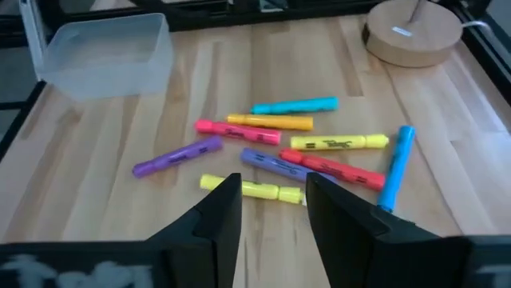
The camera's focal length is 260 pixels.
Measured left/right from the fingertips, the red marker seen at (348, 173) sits 9.9cm to the right.
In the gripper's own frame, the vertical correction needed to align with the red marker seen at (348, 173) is 8.2cm down.
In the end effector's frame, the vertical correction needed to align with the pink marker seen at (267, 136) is 5.5cm down.
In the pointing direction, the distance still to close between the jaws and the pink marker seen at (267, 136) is 22.7cm.
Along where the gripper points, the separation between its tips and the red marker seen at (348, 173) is 17.6cm.
